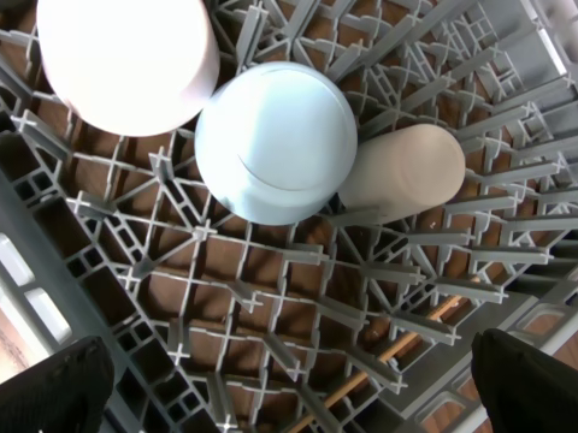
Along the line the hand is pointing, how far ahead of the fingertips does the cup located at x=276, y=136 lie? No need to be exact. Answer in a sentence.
Counting only the direction the gripper points, the cup located at x=276, y=136 is ahead of the jaw tips by 178 millimeters.

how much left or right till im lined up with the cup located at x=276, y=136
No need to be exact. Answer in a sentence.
The off-center distance of the cup located at x=276, y=136 from the gripper centerline is 6 millimeters left.

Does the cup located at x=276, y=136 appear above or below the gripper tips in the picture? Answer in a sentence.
The cup located at x=276, y=136 appears above the gripper tips in the picture.

